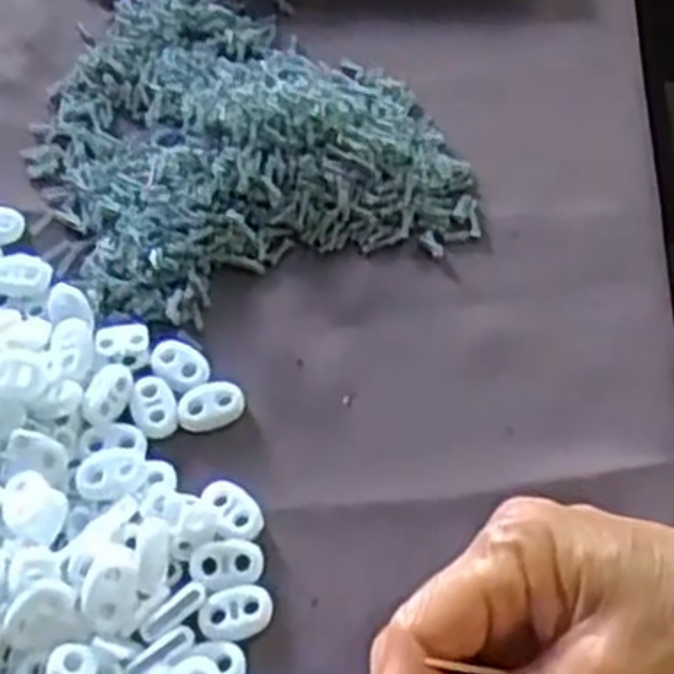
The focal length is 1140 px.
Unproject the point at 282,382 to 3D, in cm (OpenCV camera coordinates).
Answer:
(-1.9, 1.5, 40.2)

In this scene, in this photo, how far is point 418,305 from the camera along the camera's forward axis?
414mm

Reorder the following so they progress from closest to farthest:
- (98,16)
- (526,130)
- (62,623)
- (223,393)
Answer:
(62,623)
(223,393)
(526,130)
(98,16)

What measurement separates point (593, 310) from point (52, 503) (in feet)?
0.636

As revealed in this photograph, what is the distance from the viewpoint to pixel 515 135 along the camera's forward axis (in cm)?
45.2

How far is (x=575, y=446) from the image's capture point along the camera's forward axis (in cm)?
37.8

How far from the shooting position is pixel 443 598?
0.969 ft

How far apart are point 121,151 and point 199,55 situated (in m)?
0.054

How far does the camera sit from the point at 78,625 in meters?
0.351

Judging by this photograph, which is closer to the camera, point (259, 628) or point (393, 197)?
point (259, 628)

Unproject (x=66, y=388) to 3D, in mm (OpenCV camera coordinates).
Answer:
(-91, 17, 394)

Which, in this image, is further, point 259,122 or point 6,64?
point 6,64

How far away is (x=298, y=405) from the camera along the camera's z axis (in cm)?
39.8

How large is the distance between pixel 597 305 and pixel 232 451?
138 mm

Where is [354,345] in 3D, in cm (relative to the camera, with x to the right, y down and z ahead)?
(0.7, 0.3, 40.8)

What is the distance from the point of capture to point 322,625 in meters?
0.360

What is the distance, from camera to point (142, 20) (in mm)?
489

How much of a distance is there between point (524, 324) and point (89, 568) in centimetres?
16.6

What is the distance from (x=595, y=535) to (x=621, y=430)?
94mm

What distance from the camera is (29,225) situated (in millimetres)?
446

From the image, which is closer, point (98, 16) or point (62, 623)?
point (62, 623)

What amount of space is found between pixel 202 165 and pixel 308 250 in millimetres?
54

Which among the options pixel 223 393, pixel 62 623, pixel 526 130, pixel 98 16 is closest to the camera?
pixel 62 623
